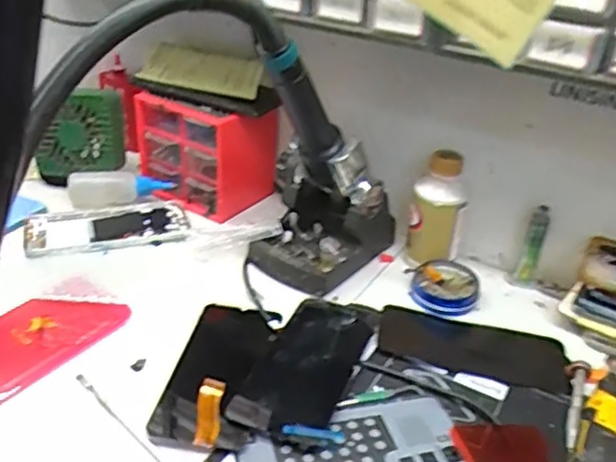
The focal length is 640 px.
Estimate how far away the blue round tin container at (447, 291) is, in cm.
60.8
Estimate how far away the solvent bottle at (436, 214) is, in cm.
61.8
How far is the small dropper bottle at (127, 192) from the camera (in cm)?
70.3
